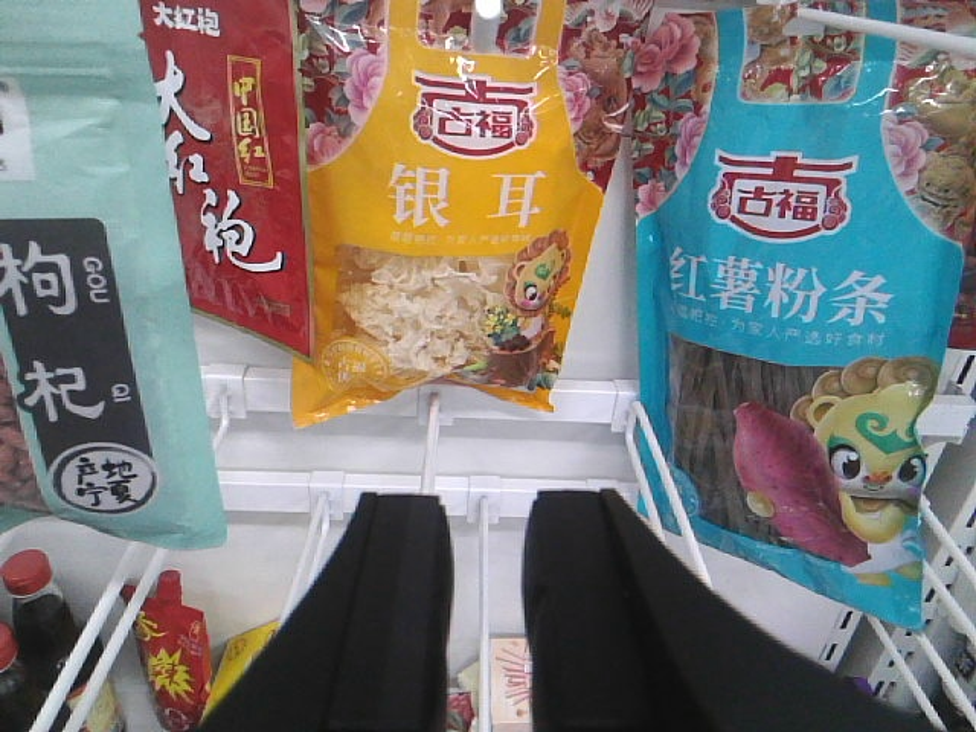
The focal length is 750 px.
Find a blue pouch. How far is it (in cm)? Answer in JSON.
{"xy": [798, 288], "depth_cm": 41.4}
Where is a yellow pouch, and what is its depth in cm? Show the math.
Location: (455, 212)
Opposite edges: (310, 204), (593, 226)
Apparent size = sqrt((593 - 310)**2 + (226 - 204)**2) = 284 px
Real size ~ 16.9 cm
Depth = focal length * real size / apparent size = 750 * 16.9 / 284 = 44.6 cm
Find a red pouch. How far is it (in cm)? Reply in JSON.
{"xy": [171, 629], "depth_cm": 63.3}
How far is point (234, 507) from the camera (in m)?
0.585
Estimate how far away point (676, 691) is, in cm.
6.9
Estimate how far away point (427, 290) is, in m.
0.440
